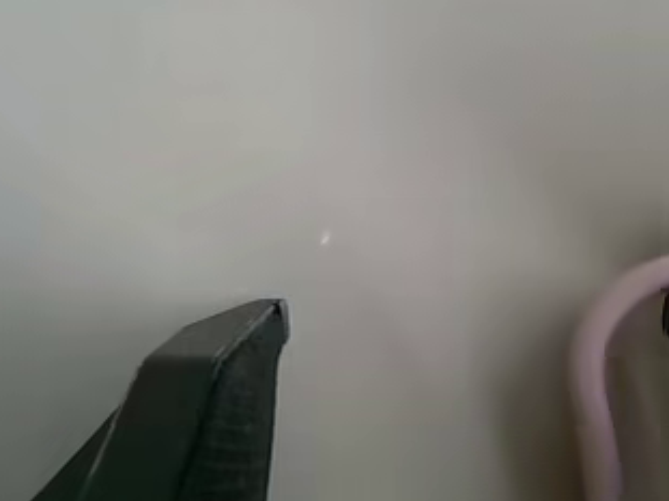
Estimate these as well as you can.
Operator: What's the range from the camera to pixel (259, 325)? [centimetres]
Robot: 8.5 centimetres
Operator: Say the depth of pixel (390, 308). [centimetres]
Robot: 10.3 centimetres
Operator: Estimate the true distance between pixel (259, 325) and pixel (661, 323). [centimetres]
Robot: 4.9 centimetres
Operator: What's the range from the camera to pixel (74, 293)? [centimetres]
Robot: 10.1 centimetres
